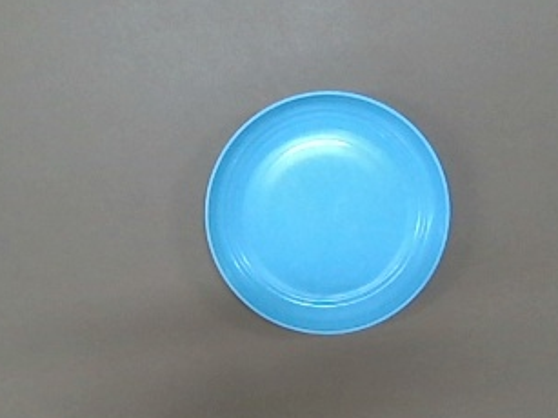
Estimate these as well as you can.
Operator: depth from camera for pixel (73, 175)
Options: 58.5 cm | 108.6 cm
Robot: 58.5 cm
Operator: Give me the range from the camera to pixel (451, 333).
Options: 105.4 cm | 60.4 cm
Robot: 60.4 cm
Operator: Based on this photo, what's the distance between pixel (73, 175) and pixel (366, 286)?
Options: 7.2 cm | 49.7 cm | 26.1 cm | 13.7 cm
Robot: 26.1 cm
Operator: What's the depth of pixel (366, 286) in this frame?
Options: 59.0 cm | 36.8 cm
Robot: 59.0 cm
Operator: What depth would a depth sensor at the camera report for pixel (326, 179)?
Options: 58.4 cm | 22.9 cm | 36.6 cm
Robot: 58.4 cm
